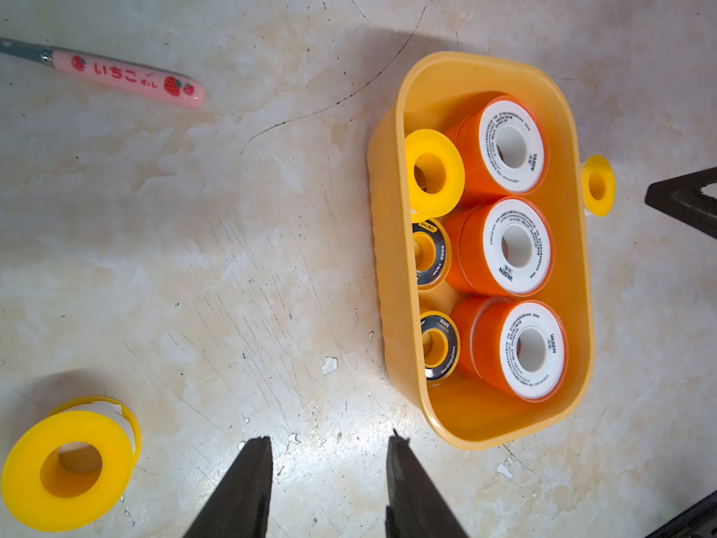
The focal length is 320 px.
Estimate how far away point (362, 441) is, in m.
0.247
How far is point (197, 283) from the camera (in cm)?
20.9
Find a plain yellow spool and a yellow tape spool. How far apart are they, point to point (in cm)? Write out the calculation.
Plain yellow spool: pixel (54, 499), depth ≈ 16.2 cm
Yellow tape spool: pixel (597, 174), depth ≈ 32.1 cm
Gap in the image plane ≈ 45.7 cm
Depth gap = 32.1 - 16.2 = 15.9 cm
Distance = sqrt(gap in the image plane^2 + depth gap^2) = sqrt(45.7^2 + 15.9^2) = 48.4 cm
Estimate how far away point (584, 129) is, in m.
0.339
